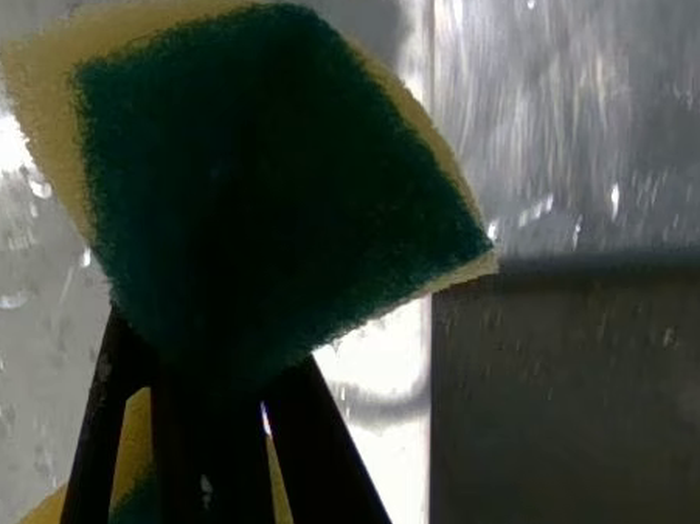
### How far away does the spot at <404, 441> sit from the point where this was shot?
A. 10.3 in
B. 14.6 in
A

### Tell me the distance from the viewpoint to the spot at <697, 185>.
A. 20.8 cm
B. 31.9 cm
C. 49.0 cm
C

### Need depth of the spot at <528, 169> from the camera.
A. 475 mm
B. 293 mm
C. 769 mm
A

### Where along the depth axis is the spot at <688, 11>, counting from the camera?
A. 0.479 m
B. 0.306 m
A

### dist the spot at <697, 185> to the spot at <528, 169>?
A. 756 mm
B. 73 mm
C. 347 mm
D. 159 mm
B

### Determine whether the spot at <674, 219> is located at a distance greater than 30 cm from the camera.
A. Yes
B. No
A

